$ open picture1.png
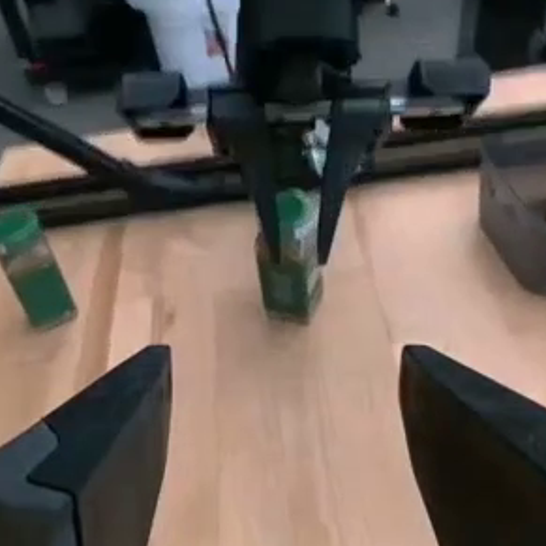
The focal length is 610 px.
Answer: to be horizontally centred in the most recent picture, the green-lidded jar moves right.
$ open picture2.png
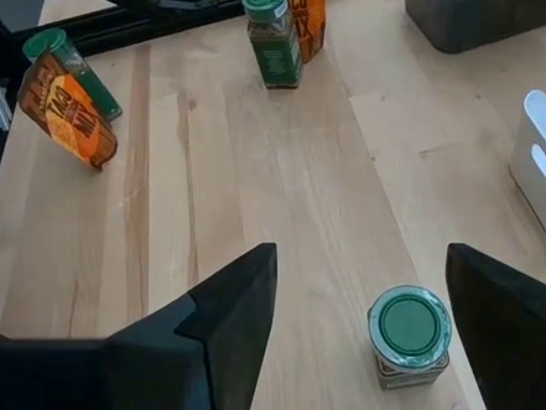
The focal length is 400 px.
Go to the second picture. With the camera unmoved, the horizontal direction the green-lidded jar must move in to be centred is right.
